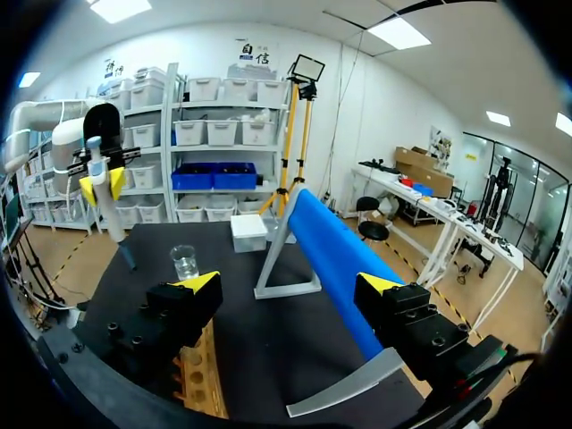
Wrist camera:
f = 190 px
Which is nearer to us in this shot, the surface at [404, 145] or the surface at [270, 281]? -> The surface at [270, 281].
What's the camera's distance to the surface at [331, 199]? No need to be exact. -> 2.8m.
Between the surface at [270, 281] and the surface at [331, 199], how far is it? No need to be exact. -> 2.4m.
